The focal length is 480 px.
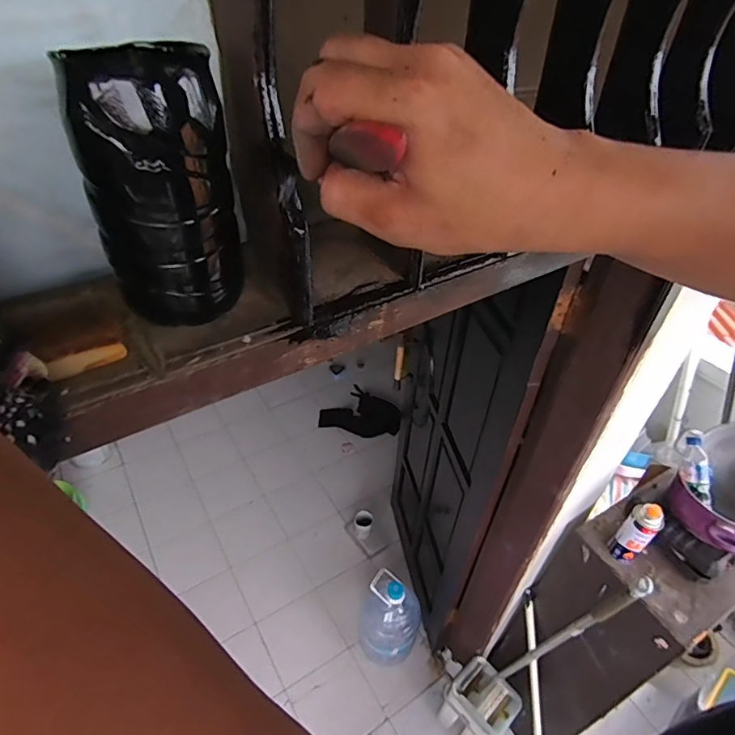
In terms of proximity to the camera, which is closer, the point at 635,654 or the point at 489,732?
the point at 635,654

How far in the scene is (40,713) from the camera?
103mm

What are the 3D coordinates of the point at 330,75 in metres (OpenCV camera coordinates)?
(-0.014, -0.109, 0.178)

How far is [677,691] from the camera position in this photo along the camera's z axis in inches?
83.38

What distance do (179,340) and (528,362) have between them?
1005mm

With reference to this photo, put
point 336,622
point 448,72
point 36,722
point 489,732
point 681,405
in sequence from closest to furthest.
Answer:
point 36,722 < point 448,72 < point 489,732 < point 336,622 < point 681,405

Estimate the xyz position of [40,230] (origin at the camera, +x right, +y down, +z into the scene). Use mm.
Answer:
(-232, -97, 339)

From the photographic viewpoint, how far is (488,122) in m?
0.18

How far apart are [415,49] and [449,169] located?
4.6 cm

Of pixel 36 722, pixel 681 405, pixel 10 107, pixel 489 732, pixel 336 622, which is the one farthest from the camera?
pixel 681 405

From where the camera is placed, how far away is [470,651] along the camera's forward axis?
1781 mm

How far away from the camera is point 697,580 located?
1.17 metres

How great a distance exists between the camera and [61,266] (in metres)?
0.36

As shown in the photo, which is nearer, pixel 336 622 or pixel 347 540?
pixel 336 622

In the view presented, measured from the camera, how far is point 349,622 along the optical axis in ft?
6.97

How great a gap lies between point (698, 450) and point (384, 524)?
1.60 m

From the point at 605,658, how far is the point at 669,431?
1.53 meters

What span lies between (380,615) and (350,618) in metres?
0.36

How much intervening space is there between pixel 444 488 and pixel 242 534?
1.03m

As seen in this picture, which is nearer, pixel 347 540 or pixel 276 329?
pixel 276 329

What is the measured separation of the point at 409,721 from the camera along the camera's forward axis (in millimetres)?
1905

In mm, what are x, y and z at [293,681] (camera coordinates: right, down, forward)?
(-298, 1266, 1929)

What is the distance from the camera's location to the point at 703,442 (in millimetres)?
1226
